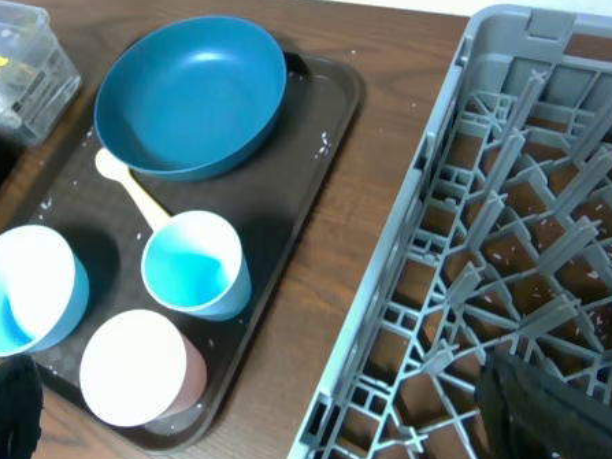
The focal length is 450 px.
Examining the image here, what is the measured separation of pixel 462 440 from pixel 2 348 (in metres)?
0.378

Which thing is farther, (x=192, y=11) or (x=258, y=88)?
(x=192, y=11)

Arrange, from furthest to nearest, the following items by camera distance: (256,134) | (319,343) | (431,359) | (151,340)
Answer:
1. (256,134)
2. (319,343)
3. (431,359)
4. (151,340)

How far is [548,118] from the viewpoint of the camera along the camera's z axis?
1.378ft

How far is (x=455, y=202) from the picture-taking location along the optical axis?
0.397m

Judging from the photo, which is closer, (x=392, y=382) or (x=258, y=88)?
(x=392, y=382)

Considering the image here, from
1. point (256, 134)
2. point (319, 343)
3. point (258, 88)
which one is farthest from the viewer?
point (258, 88)

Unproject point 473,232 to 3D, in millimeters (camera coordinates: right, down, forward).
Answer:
(122, 2, 347)

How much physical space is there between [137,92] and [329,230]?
0.266 m

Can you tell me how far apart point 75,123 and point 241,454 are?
403 millimetres

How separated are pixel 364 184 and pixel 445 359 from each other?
17.1cm

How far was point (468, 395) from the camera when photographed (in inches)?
13.18

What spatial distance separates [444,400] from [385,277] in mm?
100

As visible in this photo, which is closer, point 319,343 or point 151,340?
point 151,340

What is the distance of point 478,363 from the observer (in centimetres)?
34.2

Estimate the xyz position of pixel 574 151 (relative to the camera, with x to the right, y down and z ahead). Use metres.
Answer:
(0.218, -0.064, 0.393)

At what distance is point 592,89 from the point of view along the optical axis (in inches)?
15.45

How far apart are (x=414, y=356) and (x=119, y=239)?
292 mm

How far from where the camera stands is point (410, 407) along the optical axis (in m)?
0.340

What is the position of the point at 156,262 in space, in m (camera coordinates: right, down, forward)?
(-0.115, 0.025, 0.331)

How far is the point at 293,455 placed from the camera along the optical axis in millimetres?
248

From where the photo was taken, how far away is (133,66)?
1.542 ft

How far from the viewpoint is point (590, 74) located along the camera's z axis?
0.382m
